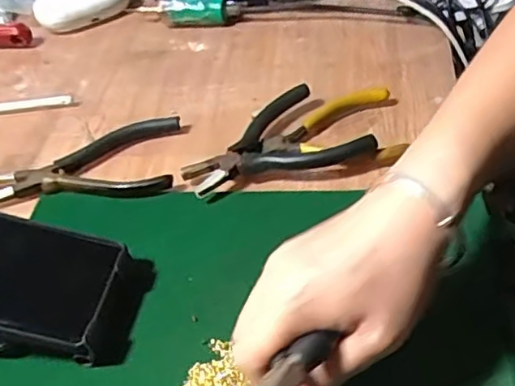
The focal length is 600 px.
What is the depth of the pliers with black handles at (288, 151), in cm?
43.5
